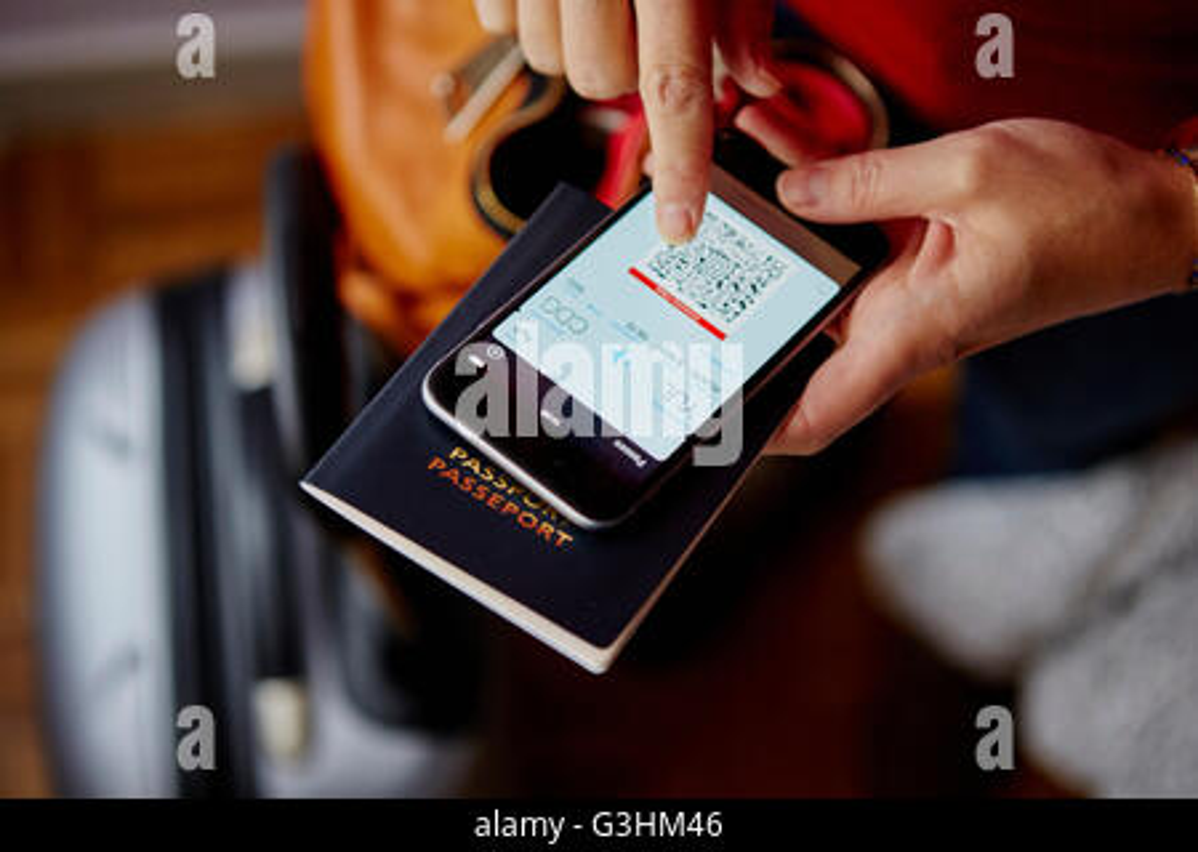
Q: what is distance between the dark blue passport cover at pixel (507, 523) and the smartphone at pixel (642, 347)
A) 0.048 meters
B) 0.197 meters
C) 0.097 meters
A: A
Q: what is distance between the surface at (592, 453) and the surface at (358, 720)
A) 0.196 meters
B) 0.327 meters
A: A
Q: what is distance between the surface at (331, 592) and the surface at (1076, 360)
A) 0.239 meters
B) 0.111 meters
A: A
Q: Which object, the surface at (358, 720) or the dark blue passport cover at pixel (507, 523), has more distance to the camera?
A) the dark blue passport cover at pixel (507, 523)
B) the surface at (358, 720)
A: B
Q: How much distance separates the camera from the smartphone at pixel (642, 347)?
A) 0.175 meters
B) 0.093 meters
C) 0.333 meters
D) 0.049 meters
A: C
Q: Range to the surface at (1076, 360)?
A) 0.267 meters
B) 0.462 meters
C) 0.800 meters
A: B
Q: Tell me the distance from the camera to the surface at (592, 453).
A) 0.327 meters
B) 0.571 meters
C) 0.187 meters
D) 0.999 meters
A: A
